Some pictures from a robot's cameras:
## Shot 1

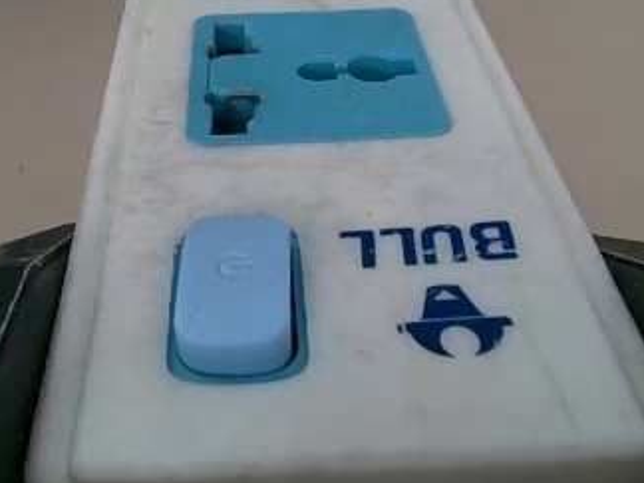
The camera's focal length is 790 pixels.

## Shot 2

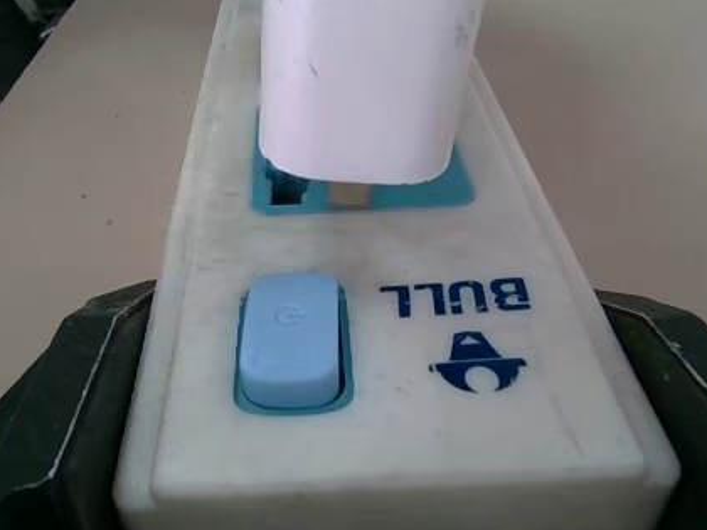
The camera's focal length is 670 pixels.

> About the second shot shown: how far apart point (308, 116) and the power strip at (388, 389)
From point (308, 116) to the power strip at (388, 389) it is 0.032 m.
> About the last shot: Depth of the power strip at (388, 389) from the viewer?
The depth of the power strip at (388, 389) is 0.071 m.
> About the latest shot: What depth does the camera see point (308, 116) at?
From the lens, point (308, 116) is about 0.077 m away.
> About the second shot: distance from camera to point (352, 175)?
In camera coordinates, point (352, 175) has a depth of 0.083 m.
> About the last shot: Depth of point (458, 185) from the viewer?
The depth at point (458, 185) is 0.095 m.
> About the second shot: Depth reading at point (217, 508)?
Point (217, 508) lies at roughly 0.063 m from the camera.
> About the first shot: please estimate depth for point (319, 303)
Seen from the camera, point (319, 303) lies at a depth of 0.072 m.
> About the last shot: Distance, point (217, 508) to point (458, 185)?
A string stretched from point (217, 508) to point (458, 185) would measure 0.055 m.
